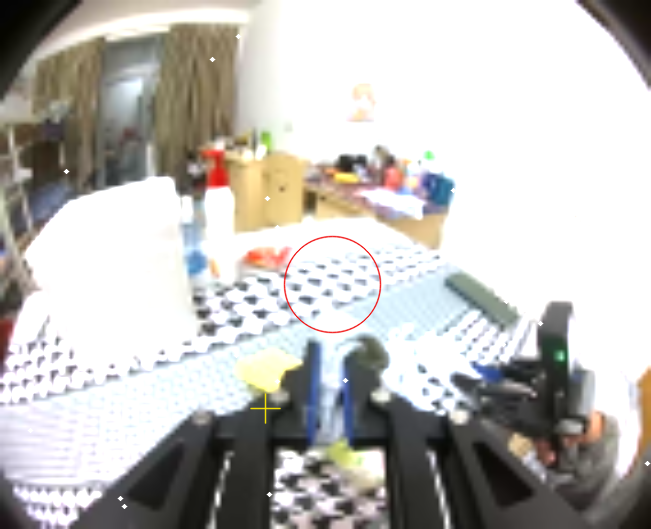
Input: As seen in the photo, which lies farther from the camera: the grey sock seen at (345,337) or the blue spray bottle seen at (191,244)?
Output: the blue spray bottle
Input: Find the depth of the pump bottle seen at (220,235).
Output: 31.8cm
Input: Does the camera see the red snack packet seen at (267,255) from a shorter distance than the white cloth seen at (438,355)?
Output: no
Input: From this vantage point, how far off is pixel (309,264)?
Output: 45.6cm
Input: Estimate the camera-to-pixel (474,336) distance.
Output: 34.3cm
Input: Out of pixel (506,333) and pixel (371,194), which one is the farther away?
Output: pixel (371,194)
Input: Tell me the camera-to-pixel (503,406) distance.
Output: 17.1cm
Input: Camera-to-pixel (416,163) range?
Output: 114.0cm
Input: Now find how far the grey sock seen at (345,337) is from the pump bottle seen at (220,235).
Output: 27.1cm
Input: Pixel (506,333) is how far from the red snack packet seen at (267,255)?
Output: 44.9cm
